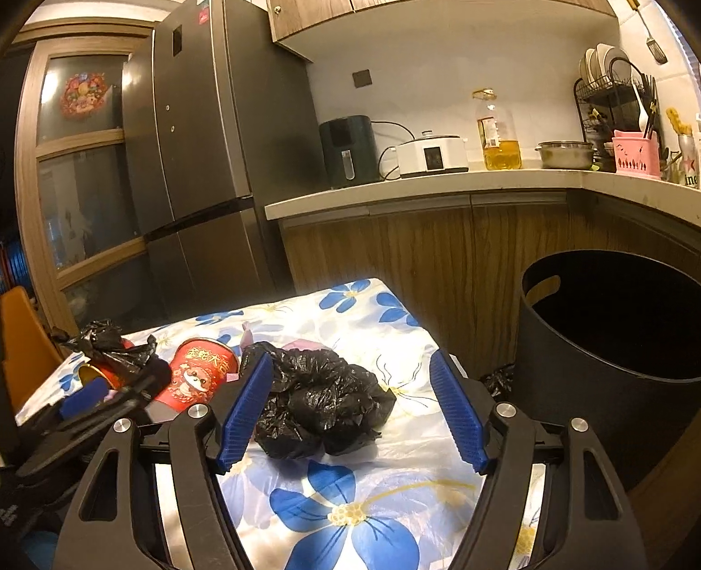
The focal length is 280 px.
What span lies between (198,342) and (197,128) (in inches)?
32.45

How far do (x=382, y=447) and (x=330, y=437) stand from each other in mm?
45

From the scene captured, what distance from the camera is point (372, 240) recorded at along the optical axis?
81.3 cm

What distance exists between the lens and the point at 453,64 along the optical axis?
907 millimetres

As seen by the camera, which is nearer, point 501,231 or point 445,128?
point 501,231

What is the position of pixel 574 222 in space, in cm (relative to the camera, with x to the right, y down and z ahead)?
(62.3, -17.4, 57.0)

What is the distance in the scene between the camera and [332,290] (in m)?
0.471

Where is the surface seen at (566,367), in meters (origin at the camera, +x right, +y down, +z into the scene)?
(0.124, 0.047, 0.118)

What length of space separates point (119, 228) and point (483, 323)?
1.602m

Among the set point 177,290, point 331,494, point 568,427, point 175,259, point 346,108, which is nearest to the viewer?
point 568,427

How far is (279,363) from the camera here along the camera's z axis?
18.0 centimetres

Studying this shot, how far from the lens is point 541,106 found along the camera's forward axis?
83.9 centimetres

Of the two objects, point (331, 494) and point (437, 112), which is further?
point (437, 112)

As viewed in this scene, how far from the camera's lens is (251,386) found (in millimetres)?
93

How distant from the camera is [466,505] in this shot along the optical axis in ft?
0.364

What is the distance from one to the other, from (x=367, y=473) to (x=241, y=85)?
104.9cm

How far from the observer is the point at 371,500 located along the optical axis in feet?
0.421

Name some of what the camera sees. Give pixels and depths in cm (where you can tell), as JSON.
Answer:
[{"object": "cup", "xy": [198, 370], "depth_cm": 19.4}, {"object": "black bin", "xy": [619, 344]}, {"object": "crumpled black plastic bag", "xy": [320, 401], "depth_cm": 15.5}, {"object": "orange chair", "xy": [23, 348]}]
